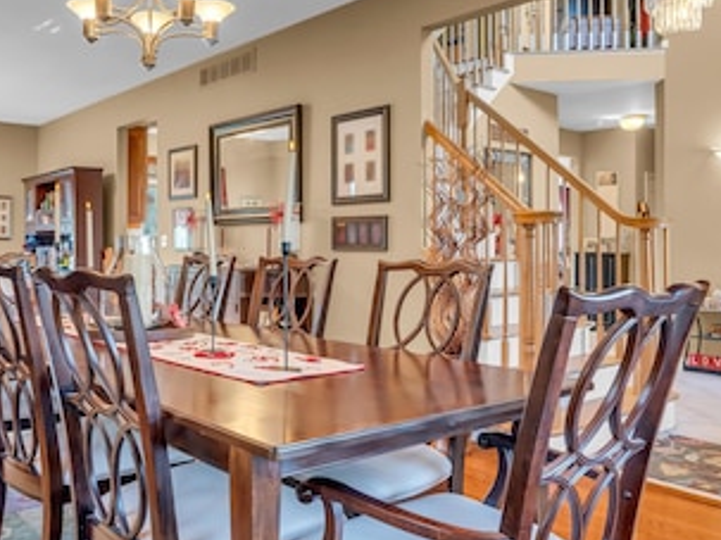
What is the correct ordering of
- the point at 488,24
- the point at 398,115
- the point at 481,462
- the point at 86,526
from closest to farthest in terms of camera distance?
the point at 86,526, the point at 481,462, the point at 398,115, the point at 488,24

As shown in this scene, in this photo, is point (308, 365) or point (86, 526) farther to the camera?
point (308, 365)

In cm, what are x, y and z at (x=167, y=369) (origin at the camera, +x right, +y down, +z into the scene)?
(-54, 28, 197)

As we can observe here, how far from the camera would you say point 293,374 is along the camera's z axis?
6.39ft

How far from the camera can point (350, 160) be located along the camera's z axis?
484 cm

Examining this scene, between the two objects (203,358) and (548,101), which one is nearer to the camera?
(203,358)

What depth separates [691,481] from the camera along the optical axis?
3617mm

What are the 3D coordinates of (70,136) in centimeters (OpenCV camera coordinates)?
(-336, -154, 793)

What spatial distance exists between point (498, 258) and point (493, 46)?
1.84 meters

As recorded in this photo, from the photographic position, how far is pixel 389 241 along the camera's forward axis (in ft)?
15.3

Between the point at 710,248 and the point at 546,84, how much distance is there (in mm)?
2078

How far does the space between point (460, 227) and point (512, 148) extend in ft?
5.73

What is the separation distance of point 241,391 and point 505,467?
2.41 feet

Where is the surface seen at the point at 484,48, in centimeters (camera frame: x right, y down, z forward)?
(93, -174, 590)

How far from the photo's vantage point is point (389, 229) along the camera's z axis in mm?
4660

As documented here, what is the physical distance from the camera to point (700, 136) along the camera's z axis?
717cm

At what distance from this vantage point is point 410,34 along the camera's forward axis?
4.45 meters

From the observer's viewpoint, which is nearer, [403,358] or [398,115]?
[403,358]

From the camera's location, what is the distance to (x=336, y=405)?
162cm

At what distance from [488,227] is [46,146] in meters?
6.20

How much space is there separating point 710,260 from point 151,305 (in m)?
5.76

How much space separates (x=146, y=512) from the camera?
1.54 m

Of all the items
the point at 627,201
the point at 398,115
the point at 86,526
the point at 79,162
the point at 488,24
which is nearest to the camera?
the point at 86,526
